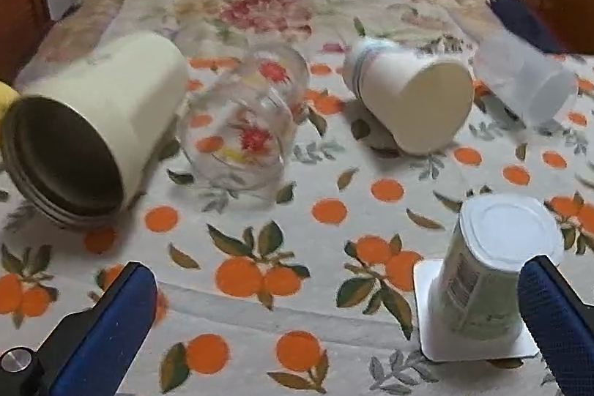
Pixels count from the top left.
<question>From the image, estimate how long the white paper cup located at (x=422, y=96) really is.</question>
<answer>It measures roughly 9.5 cm.</answer>
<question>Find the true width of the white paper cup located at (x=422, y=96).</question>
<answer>6.0 cm, roughly.</answer>
